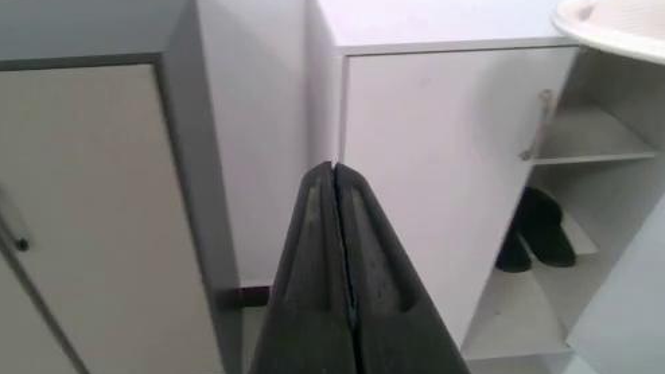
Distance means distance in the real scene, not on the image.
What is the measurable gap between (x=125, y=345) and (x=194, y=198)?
12.76 inches

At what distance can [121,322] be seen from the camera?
2.082ft

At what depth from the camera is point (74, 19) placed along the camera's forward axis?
18.84 inches

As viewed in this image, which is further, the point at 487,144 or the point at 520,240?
the point at 520,240

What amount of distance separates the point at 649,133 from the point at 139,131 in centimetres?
69.7

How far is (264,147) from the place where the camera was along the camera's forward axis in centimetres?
79.4

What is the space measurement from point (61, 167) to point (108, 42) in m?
0.150

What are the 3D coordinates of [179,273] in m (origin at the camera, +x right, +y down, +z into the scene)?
(-0.213, 0.121, 0.589)

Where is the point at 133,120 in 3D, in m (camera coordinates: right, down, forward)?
(-0.208, -0.069, 0.441)

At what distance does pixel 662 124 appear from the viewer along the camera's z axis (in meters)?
0.644

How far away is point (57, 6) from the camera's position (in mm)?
520

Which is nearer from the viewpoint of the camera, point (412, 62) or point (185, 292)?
point (412, 62)

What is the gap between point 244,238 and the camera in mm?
926

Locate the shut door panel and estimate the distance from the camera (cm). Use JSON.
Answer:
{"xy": [440, 178], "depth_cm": 54.5}

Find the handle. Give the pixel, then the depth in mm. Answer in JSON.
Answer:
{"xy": [543, 127], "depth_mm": 514}

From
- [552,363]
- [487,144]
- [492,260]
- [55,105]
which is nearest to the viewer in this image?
[55,105]

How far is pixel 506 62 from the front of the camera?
1.520 ft

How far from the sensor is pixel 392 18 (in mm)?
491

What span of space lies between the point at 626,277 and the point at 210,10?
761 mm

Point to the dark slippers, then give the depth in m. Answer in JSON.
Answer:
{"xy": [537, 229], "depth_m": 0.786}
